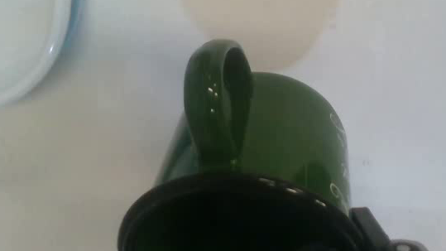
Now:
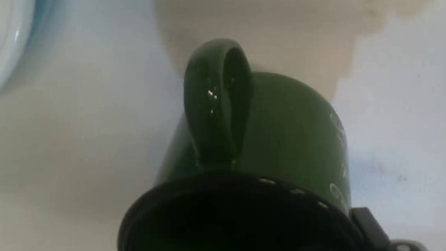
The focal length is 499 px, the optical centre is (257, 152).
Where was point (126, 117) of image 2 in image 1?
[138, 114]
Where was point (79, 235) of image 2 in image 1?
[95, 220]
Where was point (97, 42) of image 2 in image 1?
[116, 51]
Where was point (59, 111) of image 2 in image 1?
[82, 110]
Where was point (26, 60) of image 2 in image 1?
[57, 67]
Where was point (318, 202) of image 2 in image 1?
moved
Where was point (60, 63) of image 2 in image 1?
[85, 69]
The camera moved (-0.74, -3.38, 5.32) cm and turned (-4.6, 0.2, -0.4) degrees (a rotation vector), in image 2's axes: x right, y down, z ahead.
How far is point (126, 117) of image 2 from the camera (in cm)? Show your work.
In image 1: (138, 114)
Lens distortion: small
With the camera's turn undone = (138, 114) rotated by (4.6, -0.2, 0.4) degrees = (135, 72)
Parallax in y = 72 − 117 = -45 px
Pixels from centre = 72 − 152 = -80 px
Depth = (focal length × move down − pixels from centre × move ahead) / parallax = (499 × (-3.38) − (-80) × 5.32) / (-45) = (-1686.62 − (-425.6)) / (-45) = -1261.02 / (-45) = 28.0 cm
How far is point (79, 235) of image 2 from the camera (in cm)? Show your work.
In image 1: (95, 220)
Lens distortion: small
With the camera's turn undone = (95, 220) rotated by (4.6, -0.2, 0.4) degrees = (94, 178)
Parallax in y = 178 − 235 = -57 px
Pixels from centre = 178 − 152 = 26 px
Depth = (focal length × move down − pixels from centre × move ahead) / parallax = (499 × (-3.38) − 26 × 5.32) / (-57) = (-1686.62 − 138.32) / (-57) = -1824.94 / (-57) = 32.0 cm
